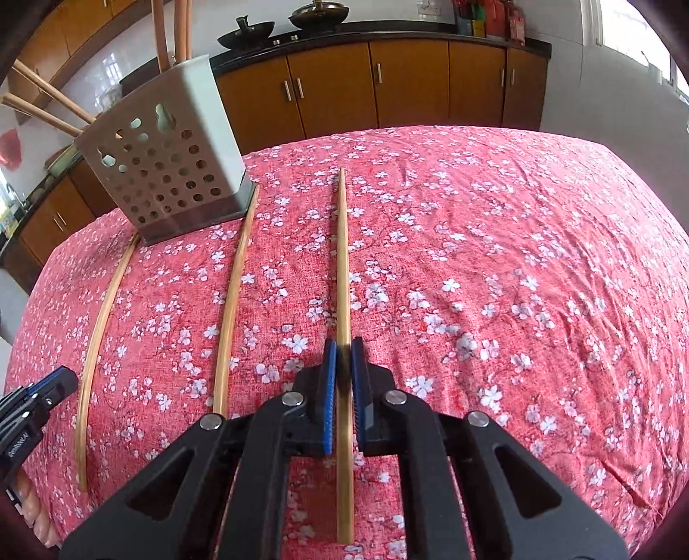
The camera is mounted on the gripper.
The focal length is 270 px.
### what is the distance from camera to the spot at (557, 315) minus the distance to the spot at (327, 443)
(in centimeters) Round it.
The spot at (557, 315) is farther from the camera than the spot at (327, 443) by 6 cm.

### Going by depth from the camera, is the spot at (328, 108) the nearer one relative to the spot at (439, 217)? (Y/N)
N.

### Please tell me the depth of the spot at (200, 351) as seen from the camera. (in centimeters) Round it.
The spot at (200, 351) appears at a camera distance of 14 cm.

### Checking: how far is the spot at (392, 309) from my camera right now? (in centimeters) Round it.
The distance between the lens and the spot at (392, 309) is 15 cm.

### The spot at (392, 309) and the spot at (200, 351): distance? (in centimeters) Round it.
The Euclidean distance from the spot at (392, 309) to the spot at (200, 351) measures 12 cm.

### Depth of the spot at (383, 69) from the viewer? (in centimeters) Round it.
The depth at the spot at (383, 69) is 98 cm.

